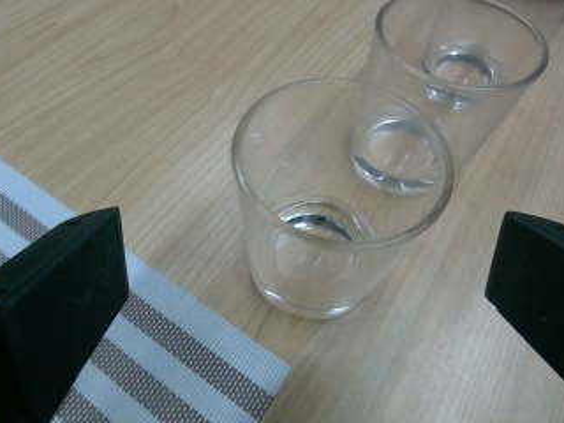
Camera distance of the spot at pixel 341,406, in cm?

16.4 centimetres

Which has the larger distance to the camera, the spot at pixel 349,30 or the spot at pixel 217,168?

the spot at pixel 349,30

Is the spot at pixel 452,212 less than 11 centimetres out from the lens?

nope

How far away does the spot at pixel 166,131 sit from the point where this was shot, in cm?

24.2 centimetres

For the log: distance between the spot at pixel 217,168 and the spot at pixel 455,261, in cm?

14.2 centimetres

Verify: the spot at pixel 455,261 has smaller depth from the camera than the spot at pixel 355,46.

yep

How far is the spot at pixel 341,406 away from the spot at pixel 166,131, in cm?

18.4 centimetres

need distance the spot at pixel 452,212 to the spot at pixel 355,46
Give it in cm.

15.4 centimetres

